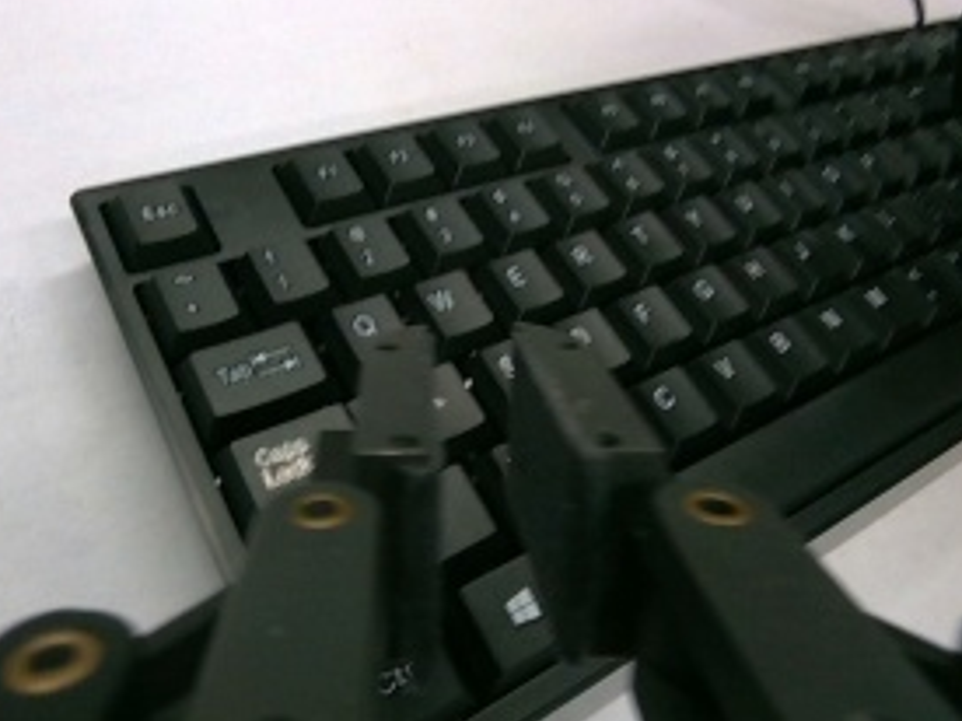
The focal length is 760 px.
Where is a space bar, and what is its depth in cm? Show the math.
Position in the image: (788, 463)
Edges: (832, 392), (869, 460)
Apparent size = √((869 − 832)² + (460 − 392)²) = 77 px
Actual size ≈ 1.6 cm
Depth = focal length × actual size / apparent size = 760 × 1.6 / 77 = 15.8 cm
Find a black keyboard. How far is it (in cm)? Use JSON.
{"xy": [834, 260], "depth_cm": 19.1}
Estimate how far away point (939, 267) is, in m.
0.20
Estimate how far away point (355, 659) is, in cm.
5.3
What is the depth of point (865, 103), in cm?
23.9
